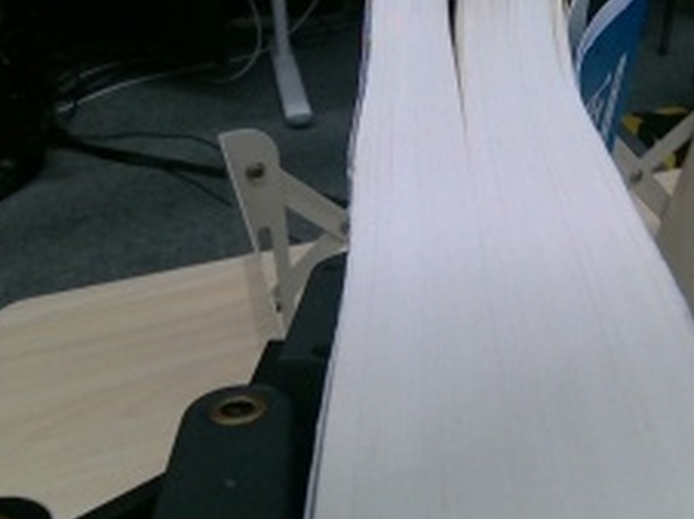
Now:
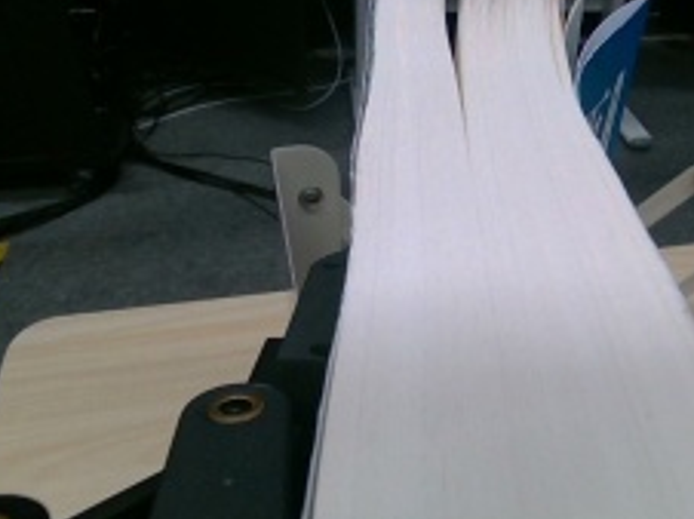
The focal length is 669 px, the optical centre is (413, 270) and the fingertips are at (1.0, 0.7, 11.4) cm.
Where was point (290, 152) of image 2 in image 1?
[236, 135]
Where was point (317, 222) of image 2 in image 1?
[262, 193]
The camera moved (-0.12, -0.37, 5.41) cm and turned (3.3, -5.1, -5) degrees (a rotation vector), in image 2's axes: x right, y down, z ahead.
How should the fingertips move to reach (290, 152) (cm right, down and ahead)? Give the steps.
In image 1: (236, 135)
Lens distortion: small
Corrected for the turn = (236, 135) rotated by (-3.3, 5.1, 5) degrees = (310, 165)
Shift in x = 310 - 290 = 20 px
Pixels from centre = 310 - 413 = -103 px
Depth = (focal length × move right - pixels from centre × move ahead) / shift = (669 × (-0.12) - (-103) × 5.41) / 20 = (-80.28 - (-557.23)) / 20 = 476.95 / 20 = 23.8 cm
Right of the camera = (x - centre x) × depth / focal length = (290 - 413) × 23.8 / 669 = -4.4 cm
Down from the camera = (y - centre y) × depth / focal length = (152 - 270) × 23.8 / 669 = -4.2 cm
From the fingertips = (right, down, depth) - fingertips = (-4.4, -4.2, 23.8) - (1.0, 0.7, 11.4) = (-5.4, -4.9, 12.4) cm
Would closing now pinch that exact spot? no
